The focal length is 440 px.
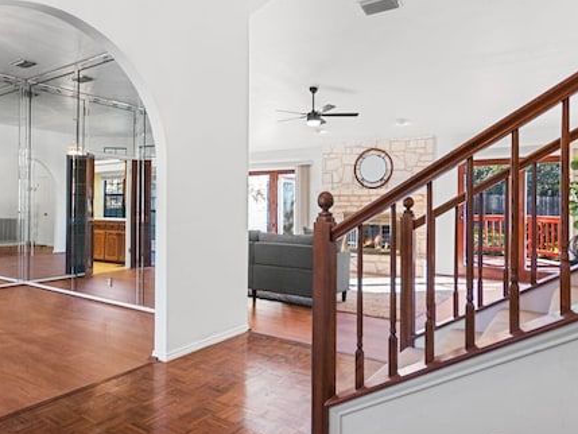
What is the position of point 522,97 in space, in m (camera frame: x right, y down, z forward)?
(3.37, -1.75, 6.67)

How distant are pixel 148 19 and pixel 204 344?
250 cm

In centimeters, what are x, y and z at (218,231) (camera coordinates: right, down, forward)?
(-60, 12, 368)

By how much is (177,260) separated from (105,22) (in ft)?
5.65

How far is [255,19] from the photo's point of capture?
206 inches

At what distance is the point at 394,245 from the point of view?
215 centimetres

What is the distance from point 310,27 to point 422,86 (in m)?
2.20

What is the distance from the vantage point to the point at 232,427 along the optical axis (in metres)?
2.30

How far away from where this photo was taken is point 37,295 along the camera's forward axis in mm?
5376

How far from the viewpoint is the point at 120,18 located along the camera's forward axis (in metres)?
2.86

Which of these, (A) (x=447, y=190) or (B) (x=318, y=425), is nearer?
(B) (x=318, y=425)

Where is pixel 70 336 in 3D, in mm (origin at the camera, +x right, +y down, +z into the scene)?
(-1899, 1033, 3745)

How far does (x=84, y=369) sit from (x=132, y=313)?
1609 mm

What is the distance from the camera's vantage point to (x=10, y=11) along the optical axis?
3.68 m

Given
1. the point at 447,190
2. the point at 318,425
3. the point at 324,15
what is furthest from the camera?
the point at 447,190

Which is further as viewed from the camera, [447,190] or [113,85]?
[447,190]

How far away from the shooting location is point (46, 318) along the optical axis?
430cm

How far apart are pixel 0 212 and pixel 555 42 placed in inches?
316

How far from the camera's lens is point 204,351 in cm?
345

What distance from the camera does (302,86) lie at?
669cm

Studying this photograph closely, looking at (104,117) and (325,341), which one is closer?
(325,341)

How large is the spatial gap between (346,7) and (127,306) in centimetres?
407

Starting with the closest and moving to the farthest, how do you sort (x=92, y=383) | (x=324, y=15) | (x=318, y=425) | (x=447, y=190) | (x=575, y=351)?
(x=575, y=351), (x=318, y=425), (x=92, y=383), (x=324, y=15), (x=447, y=190)
